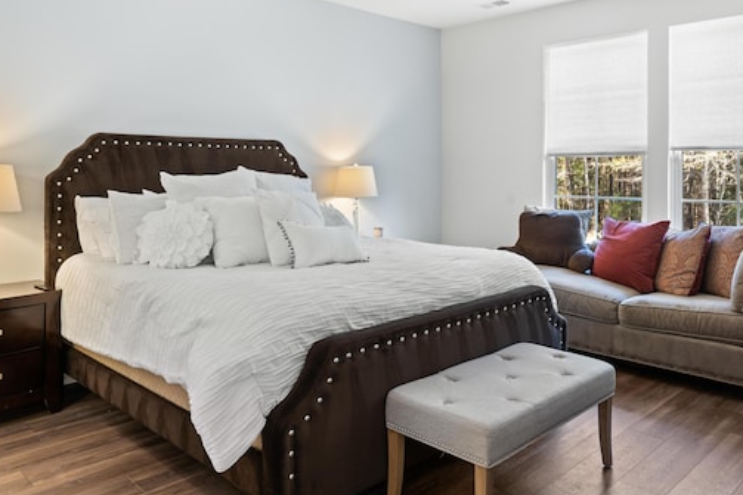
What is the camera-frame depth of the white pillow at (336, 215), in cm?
390.6
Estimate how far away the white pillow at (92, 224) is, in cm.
353.9
